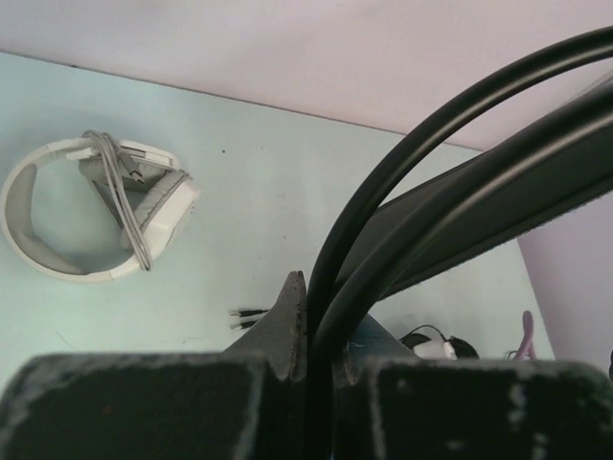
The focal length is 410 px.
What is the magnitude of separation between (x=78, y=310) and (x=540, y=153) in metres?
0.53

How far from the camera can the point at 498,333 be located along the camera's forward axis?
30.72 inches

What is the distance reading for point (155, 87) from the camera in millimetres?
651

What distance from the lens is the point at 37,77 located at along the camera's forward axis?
1.887 ft

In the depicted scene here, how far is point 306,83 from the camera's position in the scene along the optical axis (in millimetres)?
701

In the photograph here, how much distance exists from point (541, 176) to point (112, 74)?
681 mm

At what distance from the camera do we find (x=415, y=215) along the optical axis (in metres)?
0.07

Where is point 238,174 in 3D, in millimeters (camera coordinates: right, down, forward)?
(-106, -87, 658)

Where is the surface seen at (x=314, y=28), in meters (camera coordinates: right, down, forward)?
(0.012, -0.294, 0.598)

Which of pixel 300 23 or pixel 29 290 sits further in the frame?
pixel 300 23

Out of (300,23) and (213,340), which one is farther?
(300,23)

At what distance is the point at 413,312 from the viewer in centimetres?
70.7

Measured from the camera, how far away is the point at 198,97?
68.1cm

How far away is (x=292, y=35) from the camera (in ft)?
1.99

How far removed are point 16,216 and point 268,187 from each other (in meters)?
0.34

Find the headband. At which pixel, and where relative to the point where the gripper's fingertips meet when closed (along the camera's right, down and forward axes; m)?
(541, 182), offset (0.042, -0.028, -0.069)

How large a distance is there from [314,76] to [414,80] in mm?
184

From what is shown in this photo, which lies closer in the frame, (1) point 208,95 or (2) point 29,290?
(2) point 29,290
